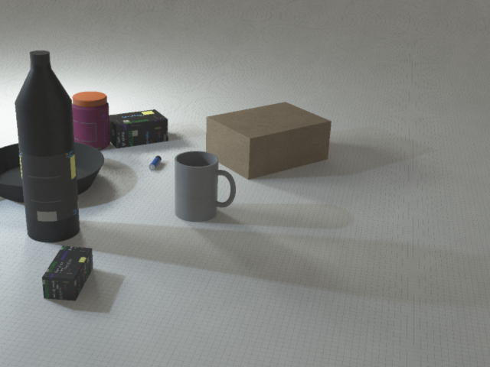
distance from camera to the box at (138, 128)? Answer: 1.58 m
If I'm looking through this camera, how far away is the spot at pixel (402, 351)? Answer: 0.94 m
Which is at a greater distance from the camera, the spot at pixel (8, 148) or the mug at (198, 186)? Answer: the spot at pixel (8, 148)
